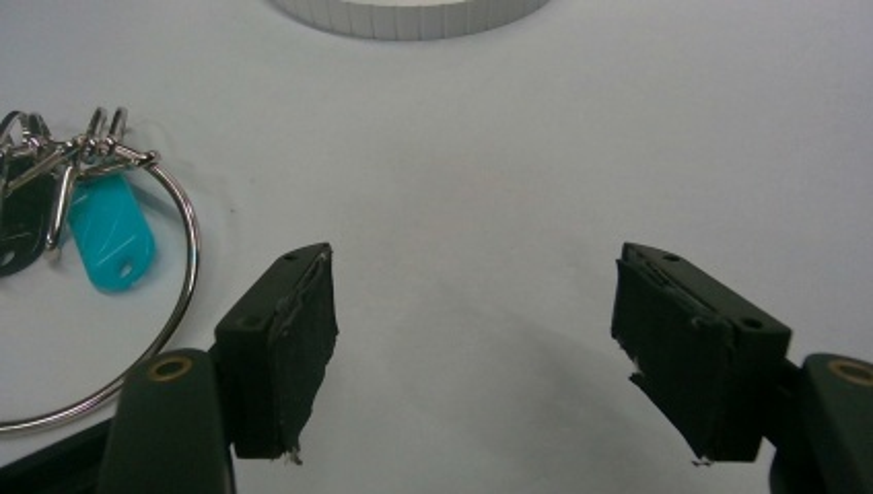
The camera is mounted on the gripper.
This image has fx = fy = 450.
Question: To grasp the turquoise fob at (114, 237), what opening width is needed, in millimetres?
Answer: 21 mm

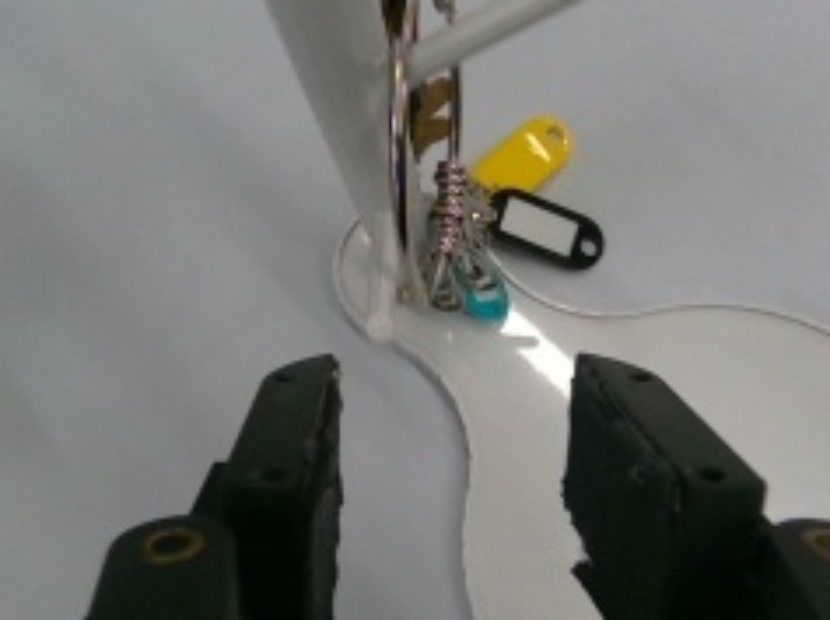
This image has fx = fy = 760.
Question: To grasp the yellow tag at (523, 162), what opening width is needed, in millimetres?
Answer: 21 mm

